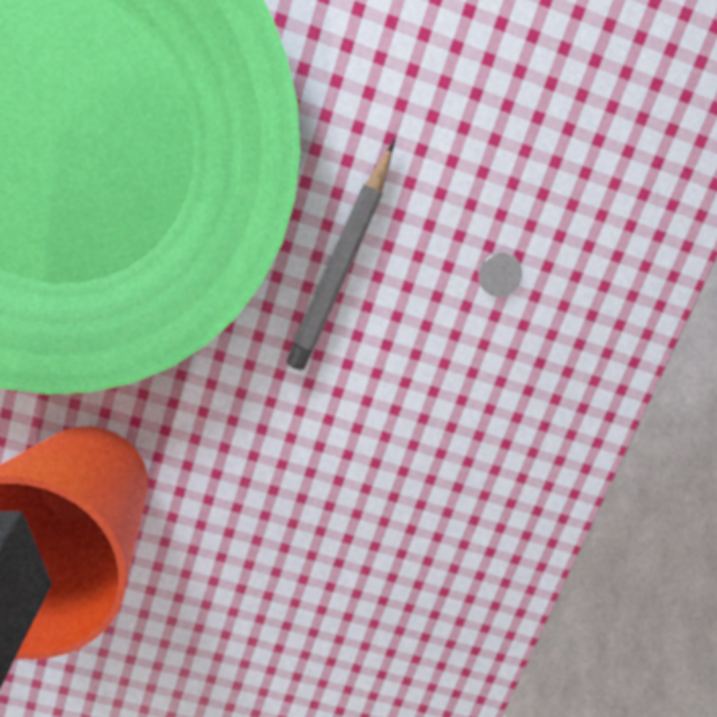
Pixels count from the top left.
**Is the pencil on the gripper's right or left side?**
left

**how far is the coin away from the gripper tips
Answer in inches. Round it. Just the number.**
11

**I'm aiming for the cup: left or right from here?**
left

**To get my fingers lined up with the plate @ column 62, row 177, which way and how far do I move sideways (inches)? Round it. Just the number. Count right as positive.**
-6

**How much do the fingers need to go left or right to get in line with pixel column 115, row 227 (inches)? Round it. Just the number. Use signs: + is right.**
-5

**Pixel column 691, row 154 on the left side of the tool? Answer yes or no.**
No.

